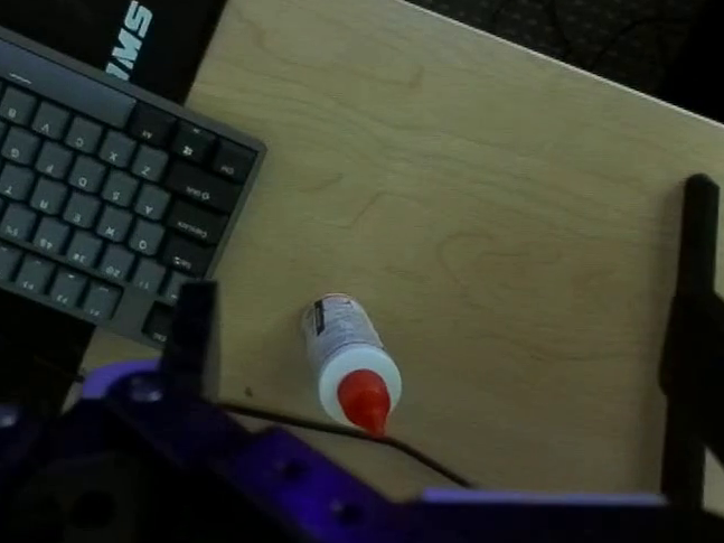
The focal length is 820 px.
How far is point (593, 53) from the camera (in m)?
1.313
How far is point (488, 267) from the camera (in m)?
0.512
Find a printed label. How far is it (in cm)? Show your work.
Location: (344, 329)
Edges: (305, 339), (368, 316)
Apparent span = √((368 − 305)² + (339 − 316)²) = 67 px
Actual span ≈ 3.7 cm
Distance from the camera = focal length × actual span / apparent span = 820 × 3.7 / 67 = 45.3 cm
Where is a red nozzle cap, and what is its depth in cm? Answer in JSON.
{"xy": [365, 399], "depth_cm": 39.0}
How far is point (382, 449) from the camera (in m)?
0.529
